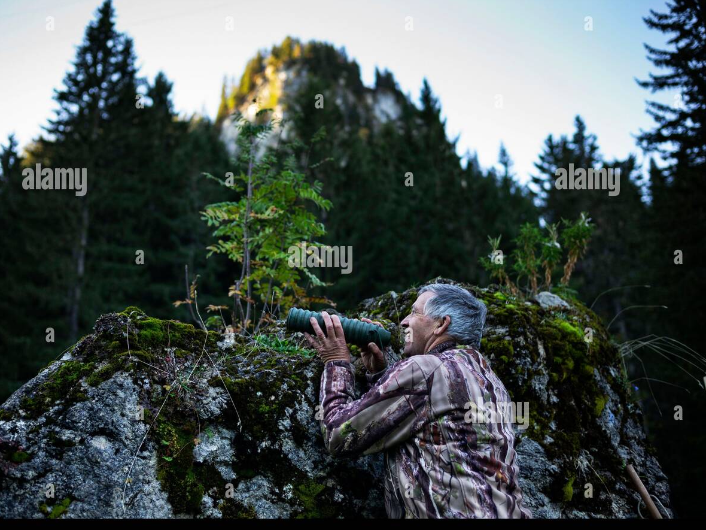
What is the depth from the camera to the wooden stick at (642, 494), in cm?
322.5
